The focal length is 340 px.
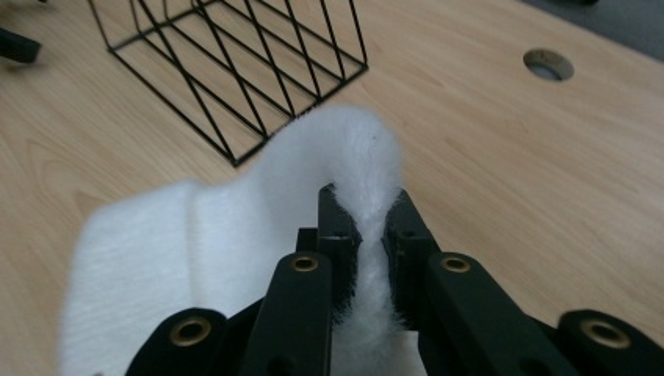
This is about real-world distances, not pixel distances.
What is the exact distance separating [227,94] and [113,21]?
16.6 centimetres

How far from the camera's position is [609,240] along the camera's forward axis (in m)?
0.241

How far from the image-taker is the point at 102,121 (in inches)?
10.91

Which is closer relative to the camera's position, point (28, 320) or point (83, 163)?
point (28, 320)

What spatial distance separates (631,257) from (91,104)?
433 millimetres

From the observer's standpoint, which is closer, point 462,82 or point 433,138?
point 433,138

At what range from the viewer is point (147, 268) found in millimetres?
208

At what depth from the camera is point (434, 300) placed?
0.067 m

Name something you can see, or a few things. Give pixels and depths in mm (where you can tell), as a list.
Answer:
- white beanie [196,235]: 220 mm
- wire rack [234,63]

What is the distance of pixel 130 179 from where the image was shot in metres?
0.250

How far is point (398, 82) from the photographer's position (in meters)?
0.316

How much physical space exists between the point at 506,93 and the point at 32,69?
43.2cm

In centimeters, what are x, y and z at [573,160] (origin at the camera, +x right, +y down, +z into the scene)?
(19.9, -2.2, 27.7)

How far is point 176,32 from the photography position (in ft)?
1.118

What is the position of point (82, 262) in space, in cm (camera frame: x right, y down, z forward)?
(-15.3, 4.6, 20.7)

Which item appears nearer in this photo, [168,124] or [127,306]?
[127,306]

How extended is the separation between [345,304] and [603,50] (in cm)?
42.4

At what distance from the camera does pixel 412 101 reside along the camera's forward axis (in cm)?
30.4
